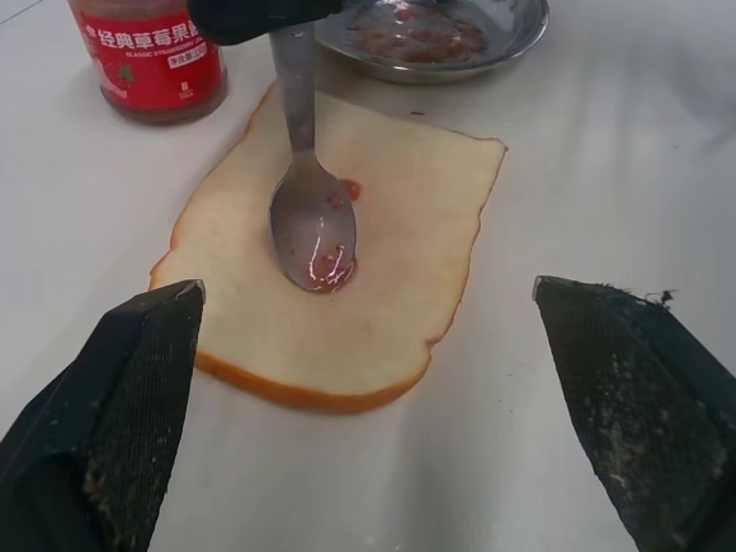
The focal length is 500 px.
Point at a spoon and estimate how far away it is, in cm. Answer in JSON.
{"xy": [311, 215], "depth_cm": 17.4}
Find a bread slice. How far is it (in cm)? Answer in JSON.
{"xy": [406, 235], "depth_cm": 18.4}
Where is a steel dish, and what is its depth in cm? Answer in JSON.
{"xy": [520, 32], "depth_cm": 25.8}
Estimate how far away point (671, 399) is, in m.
0.064
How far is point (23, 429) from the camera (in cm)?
6.0
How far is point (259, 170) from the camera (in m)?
0.194
